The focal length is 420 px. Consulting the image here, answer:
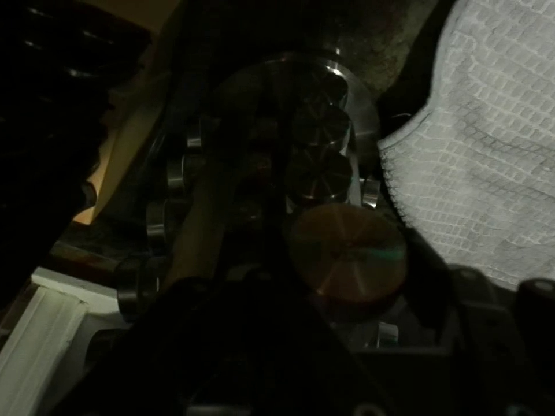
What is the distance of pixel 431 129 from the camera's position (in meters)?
0.430

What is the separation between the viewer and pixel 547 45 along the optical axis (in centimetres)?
38.4

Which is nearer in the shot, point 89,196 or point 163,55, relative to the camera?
point 89,196

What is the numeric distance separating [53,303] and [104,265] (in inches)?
3.52

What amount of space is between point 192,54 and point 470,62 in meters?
0.259

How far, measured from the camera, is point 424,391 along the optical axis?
0.086 m

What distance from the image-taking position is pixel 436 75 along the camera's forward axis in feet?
1.208

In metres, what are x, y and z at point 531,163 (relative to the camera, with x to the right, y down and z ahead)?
(0.271, -0.047, 0.466)

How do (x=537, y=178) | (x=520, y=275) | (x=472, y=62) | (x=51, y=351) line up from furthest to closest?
(x=520, y=275) > (x=51, y=351) > (x=537, y=178) > (x=472, y=62)

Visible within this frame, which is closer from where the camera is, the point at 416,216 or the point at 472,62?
the point at 472,62

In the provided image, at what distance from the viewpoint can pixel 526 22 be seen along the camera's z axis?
0.370m

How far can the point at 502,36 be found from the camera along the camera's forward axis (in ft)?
1.252

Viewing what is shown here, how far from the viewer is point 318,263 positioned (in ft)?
0.450

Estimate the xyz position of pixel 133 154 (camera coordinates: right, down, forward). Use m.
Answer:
(-0.126, -0.047, 0.367)

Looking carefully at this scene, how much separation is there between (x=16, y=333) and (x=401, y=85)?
1.794 ft

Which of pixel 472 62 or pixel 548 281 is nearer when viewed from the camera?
pixel 548 281

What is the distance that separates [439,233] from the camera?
53.1 cm

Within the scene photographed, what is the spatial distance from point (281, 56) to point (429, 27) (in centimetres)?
13.3

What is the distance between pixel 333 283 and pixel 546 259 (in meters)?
0.548

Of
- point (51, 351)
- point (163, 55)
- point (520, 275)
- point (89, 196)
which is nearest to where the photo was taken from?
point (89, 196)

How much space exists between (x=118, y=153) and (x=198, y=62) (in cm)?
17.4

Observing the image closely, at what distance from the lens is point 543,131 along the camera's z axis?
43.7 centimetres

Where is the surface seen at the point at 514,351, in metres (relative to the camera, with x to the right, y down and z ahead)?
(0.048, 0.029, 0.089)
